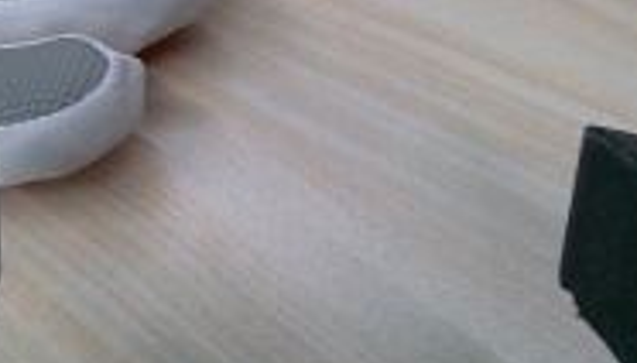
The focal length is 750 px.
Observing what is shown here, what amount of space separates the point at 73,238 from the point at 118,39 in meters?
0.04

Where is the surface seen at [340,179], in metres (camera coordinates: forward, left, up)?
(0.144, -0.004, 0.001)

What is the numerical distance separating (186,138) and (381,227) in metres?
0.04

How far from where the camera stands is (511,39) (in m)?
0.16

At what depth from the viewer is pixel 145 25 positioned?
0.461 feet

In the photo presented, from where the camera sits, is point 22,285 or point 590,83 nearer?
point 22,285

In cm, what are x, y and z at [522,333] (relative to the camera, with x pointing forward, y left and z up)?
(13.2, -3.3, -2.5)

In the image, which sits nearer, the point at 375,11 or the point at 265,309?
the point at 265,309

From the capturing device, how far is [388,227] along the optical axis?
0.14 meters

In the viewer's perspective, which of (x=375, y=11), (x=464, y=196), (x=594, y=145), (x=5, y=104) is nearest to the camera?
(x=594, y=145)

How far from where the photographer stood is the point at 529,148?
14.9 cm

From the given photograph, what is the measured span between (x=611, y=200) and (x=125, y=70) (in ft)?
0.26

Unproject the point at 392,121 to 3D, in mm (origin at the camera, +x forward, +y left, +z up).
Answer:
(150, -14, 12)

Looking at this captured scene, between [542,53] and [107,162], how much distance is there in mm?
92

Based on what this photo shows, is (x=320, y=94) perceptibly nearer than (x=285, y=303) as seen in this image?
No

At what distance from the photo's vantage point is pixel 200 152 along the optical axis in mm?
146

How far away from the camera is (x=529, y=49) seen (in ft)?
0.53

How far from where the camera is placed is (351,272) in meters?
0.14

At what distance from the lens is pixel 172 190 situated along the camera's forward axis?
0.14 meters

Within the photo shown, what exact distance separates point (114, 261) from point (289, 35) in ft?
0.20

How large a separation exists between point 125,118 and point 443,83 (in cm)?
6.6

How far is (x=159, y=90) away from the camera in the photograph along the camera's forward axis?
0.15 m

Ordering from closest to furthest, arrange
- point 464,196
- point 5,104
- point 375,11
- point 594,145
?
point 594,145 → point 5,104 → point 464,196 → point 375,11
